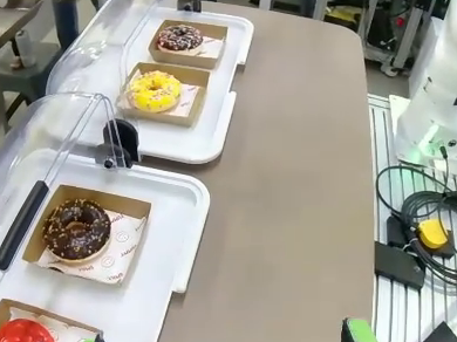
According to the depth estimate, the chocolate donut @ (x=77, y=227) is 563 mm from the camera.
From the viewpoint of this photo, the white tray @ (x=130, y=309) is 521 mm away.
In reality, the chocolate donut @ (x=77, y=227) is 90 mm wide.
